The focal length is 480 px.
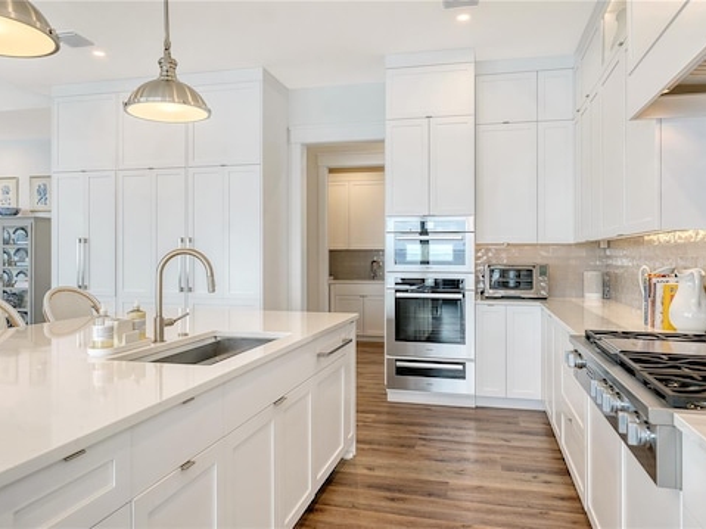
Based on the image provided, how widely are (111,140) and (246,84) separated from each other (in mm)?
1463

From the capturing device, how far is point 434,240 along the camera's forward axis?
13.3ft

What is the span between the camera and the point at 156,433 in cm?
113

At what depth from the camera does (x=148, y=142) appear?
453 cm

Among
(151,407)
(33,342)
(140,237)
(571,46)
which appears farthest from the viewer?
(140,237)

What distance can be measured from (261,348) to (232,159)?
2963 mm

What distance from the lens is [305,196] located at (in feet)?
16.1

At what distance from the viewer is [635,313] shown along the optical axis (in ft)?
9.90

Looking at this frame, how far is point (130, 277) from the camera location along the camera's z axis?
15.1ft

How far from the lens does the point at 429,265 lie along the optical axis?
13.3ft

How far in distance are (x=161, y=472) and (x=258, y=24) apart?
127 inches

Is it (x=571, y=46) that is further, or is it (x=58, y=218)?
(x=58, y=218)

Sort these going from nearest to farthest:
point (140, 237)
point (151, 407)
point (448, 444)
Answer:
point (151, 407) < point (448, 444) < point (140, 237)

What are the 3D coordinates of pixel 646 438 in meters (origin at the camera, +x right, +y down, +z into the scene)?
(0.71, 0.42, 1.18)

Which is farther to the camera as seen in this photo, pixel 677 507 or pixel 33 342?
pixel 33 342

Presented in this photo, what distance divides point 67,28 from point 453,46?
2931 mm

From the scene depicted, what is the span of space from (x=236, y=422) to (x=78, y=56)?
3.86 meters

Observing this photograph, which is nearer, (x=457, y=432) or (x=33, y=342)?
(x=33, y=342)

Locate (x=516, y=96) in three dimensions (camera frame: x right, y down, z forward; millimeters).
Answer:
(1382, -1420, 4070)

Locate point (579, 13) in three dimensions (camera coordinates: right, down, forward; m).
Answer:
(1.54, -1.70, 3.28)

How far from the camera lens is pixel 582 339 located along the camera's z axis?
7.09 feet

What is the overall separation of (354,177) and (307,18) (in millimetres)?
3936

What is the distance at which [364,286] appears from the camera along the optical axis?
710 cm
